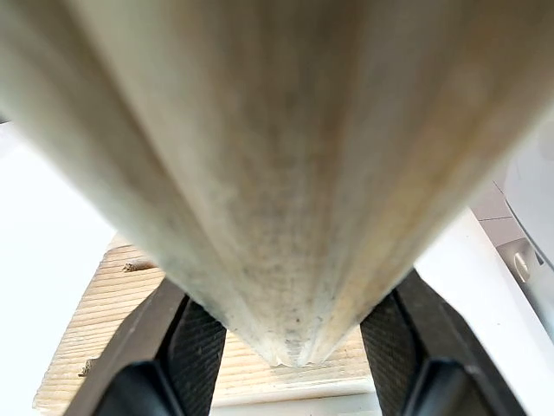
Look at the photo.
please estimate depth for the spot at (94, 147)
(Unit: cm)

4.1 centimeters.

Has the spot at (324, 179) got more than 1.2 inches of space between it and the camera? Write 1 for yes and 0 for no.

1

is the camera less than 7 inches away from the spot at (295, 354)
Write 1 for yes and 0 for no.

1

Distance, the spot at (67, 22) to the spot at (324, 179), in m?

About 0.039 meters, straight-line.

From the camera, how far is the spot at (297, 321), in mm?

The spot at (297, 321) sits about 68 millimeters away.

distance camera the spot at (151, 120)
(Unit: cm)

Looks like 3.7 centimeters.

